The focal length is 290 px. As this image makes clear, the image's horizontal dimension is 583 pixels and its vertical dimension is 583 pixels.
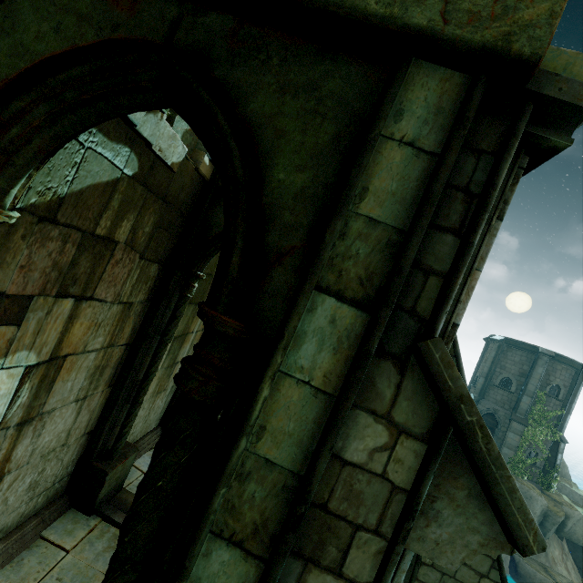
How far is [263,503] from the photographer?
5.21 feet

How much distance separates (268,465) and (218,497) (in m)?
0.31

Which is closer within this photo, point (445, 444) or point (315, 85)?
point (445, 444)

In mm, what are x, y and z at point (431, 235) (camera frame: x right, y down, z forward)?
(797, -319, 1661)

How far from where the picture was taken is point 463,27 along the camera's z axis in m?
1.55

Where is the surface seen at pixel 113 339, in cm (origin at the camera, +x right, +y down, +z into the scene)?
(-319, 86, 521)

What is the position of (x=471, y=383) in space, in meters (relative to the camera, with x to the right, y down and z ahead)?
(17.06, 8.68, 27.64)

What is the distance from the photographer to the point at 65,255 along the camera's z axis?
3605mm

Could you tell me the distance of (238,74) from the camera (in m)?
1.82

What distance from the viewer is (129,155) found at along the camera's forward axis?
12.8 feet

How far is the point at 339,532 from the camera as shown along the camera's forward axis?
5.25 ft

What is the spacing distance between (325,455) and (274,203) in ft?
4.72

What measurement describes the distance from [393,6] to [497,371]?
29655 millimetres

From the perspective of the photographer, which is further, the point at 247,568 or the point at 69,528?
the point at 69,528

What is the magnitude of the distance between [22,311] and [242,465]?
343 centimetres

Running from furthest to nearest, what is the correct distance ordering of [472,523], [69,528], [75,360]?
[69,528] > [75,360] > [472,523]

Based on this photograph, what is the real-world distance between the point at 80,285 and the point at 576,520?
31.6 meters

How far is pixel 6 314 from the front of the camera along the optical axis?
3.22 metres

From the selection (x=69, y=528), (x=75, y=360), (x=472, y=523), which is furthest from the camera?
(x=69, y=528)

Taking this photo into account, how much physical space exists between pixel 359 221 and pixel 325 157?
46 centimetres

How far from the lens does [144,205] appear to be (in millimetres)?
4570

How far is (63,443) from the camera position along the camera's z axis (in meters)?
5.07

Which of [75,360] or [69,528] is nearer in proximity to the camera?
[75,360]
